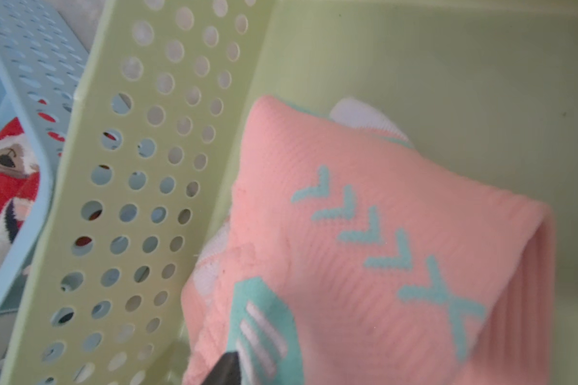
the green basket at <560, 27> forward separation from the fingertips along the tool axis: 8 centimetres.
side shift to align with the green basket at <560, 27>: 9 centimetres right.
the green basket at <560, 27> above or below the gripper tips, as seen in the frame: Above.
